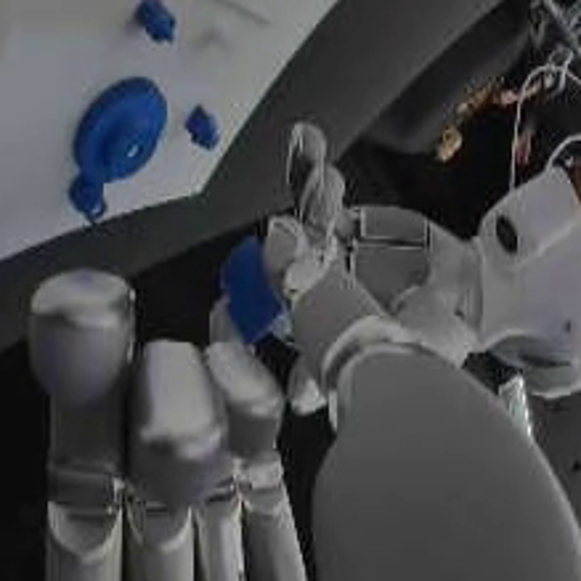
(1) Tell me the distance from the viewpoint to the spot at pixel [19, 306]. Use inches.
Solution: It's 9.8 inches away.
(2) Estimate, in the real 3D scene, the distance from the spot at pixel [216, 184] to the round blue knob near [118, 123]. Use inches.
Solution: Straight line: 8.7 inches.
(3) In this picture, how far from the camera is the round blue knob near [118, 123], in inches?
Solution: 7.4 inches or so.
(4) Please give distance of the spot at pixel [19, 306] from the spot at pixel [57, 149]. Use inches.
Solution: Around 5.4 inches.
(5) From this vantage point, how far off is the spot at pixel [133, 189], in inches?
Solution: Maybe 10.8 inches.
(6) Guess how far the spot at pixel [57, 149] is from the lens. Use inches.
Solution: Its depth is about 6.9 inches.
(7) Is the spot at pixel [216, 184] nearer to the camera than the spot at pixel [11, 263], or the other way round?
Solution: Closer: the spot at pixel [11, 263]
